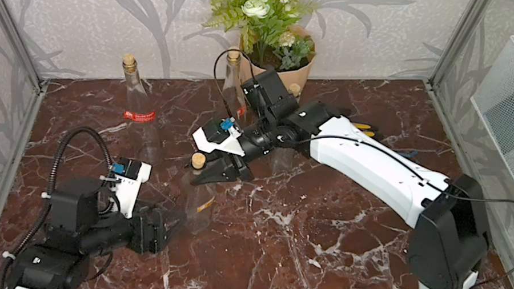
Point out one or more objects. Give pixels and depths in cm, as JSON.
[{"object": "green artificial plant", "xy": [268, 13], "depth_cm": 96.0}]
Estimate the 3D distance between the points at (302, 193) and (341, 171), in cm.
41.7
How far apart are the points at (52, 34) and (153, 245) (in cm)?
73.3
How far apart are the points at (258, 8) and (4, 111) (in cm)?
71.7
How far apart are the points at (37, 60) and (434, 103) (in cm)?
114.4
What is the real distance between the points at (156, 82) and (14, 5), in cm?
41.6
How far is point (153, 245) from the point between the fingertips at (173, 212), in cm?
9.8
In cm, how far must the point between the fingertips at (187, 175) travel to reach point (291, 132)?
20.8
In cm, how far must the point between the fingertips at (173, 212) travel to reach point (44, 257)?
25.1
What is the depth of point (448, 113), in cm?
121.3
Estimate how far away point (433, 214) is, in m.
0.479
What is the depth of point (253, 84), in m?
0.679
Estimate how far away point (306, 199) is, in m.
0.990
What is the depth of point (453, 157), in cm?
107.4
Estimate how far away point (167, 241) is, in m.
0.675
